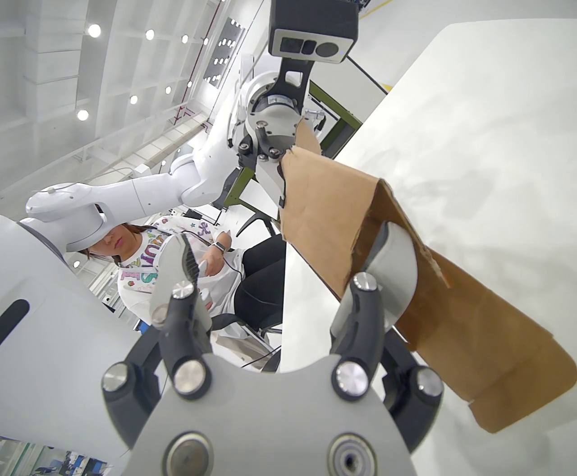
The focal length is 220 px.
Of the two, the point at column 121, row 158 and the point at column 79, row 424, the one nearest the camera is the point at column 79, row 424.
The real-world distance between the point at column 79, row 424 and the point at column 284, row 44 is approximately 21.8 inches.
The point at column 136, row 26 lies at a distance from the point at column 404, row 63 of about 178.1 inches.
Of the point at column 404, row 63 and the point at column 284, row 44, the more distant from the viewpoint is the point at column 404, row 63.
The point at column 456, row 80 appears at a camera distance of 11.9 inches.
